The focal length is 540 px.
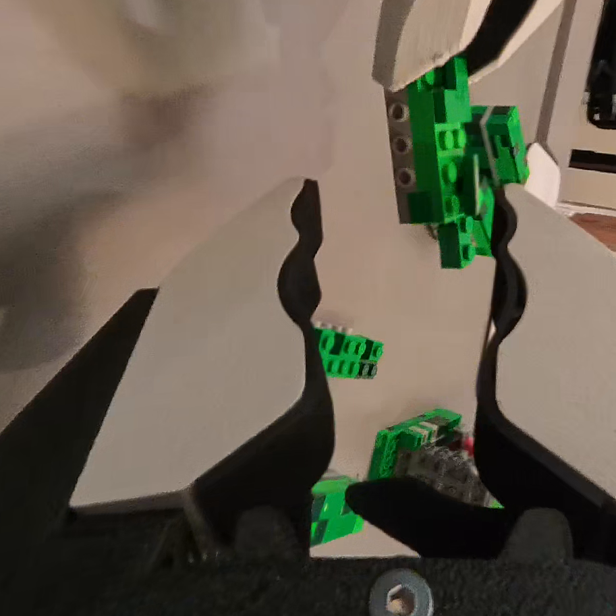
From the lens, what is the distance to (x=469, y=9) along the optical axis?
99mm

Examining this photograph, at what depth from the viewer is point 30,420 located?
0.08 m

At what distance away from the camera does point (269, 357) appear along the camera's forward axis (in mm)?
83

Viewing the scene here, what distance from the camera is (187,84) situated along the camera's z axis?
0.14 metres

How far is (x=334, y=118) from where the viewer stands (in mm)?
192

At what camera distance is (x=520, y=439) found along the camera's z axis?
6.8 centimetres

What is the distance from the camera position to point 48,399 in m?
0.08
